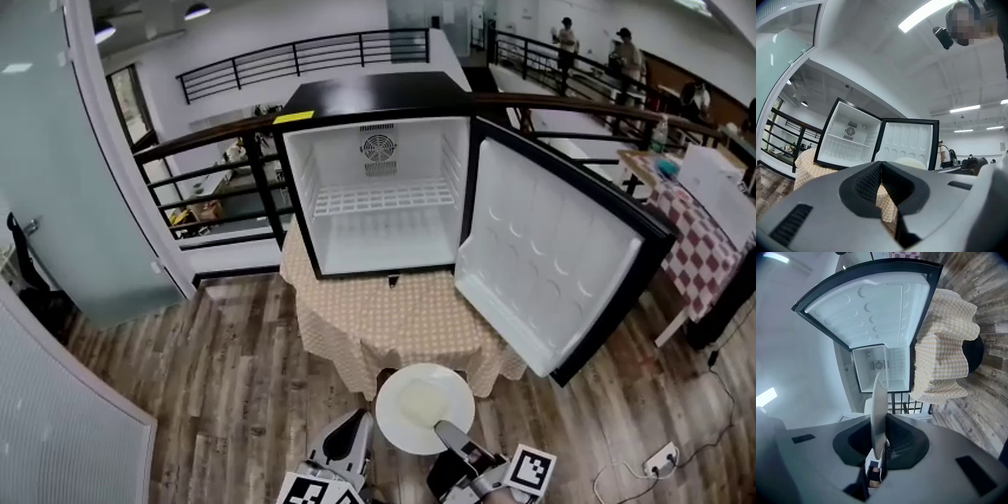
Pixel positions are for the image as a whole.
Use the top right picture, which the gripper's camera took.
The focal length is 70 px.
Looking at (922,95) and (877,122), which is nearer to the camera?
(877,122)

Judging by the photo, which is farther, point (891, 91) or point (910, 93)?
point (910, 93)

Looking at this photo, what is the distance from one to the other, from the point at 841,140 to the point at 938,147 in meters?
0.747

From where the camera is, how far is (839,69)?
4.043ft

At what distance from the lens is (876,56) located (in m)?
1.898

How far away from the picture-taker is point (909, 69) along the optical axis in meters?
2.208

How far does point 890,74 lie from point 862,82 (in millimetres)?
1248

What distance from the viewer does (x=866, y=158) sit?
60.2 cm

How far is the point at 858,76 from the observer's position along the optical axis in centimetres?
150.2

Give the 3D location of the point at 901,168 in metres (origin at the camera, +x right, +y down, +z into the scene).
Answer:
(0.025, 0.052, 0.082)

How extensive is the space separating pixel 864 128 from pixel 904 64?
268.1 cm

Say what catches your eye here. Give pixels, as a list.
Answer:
- plate (910, 162)

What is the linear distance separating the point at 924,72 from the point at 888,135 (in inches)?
117.21

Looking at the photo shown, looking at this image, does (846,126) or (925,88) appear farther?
(925,88)

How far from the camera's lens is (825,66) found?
103.8cm

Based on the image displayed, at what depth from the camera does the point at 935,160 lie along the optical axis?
0.351m

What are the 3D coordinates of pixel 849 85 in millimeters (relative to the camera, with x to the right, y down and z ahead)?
(-741, -958, 1509)

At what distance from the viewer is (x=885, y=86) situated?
6.676 ft
